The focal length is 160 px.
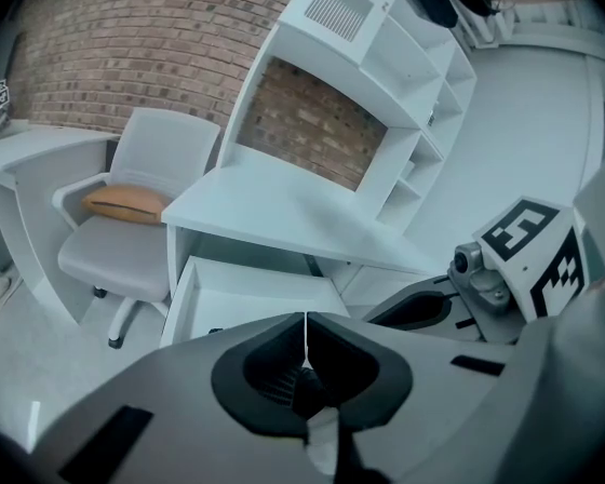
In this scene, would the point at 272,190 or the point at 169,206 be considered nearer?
the point at 169,206

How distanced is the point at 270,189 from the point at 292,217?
177 millimetres

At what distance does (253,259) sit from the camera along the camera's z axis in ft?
1.563

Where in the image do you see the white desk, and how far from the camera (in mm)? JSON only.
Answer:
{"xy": [273, 204], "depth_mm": 375}

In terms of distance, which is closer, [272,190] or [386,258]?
[386,258]

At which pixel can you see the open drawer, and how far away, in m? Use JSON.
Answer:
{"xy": [251, 298], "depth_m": 0.370}

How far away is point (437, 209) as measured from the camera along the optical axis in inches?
31.85

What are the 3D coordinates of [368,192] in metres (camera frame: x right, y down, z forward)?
(0.353, -0.260, 0.811)

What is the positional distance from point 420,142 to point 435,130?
0.223 m

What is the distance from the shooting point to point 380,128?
2.635ft

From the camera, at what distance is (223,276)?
1.073ft

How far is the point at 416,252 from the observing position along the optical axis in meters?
0.670

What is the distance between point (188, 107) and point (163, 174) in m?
0.326

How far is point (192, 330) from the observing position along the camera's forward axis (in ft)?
0.817

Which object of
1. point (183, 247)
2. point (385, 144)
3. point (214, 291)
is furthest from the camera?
point (385, 144)

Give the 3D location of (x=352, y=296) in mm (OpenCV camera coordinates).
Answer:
(134, 147, 418)

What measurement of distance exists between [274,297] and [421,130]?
904 mm

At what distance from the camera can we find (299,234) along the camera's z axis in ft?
0.975

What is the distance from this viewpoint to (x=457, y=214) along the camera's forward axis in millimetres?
776
